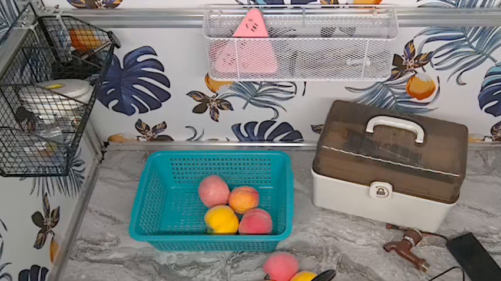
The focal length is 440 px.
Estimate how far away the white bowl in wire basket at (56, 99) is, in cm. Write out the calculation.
Real size: about 12.8 cm
Edges: (20, 99), (92, 99)
Size in the image = 92 - 20 = 72 px
Depth = focal length * real size / size in the image = 440 * 12.8 / 72 = 78.2 cm
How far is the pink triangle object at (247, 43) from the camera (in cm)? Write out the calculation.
Real size: about 12.4 cm
Edges: (247, 12), (247, 74)
Size in the image = 74 - 12 = 62 px
Depth = focal length * real size / size in the image = 440 * 12.4 / 62 = 88.0 cm
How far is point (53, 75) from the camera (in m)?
0.940
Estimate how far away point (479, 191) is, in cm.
115.0
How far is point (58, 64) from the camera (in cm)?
98.5
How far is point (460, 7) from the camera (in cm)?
95.0
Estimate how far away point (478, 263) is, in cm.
99.0
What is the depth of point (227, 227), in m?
1.000
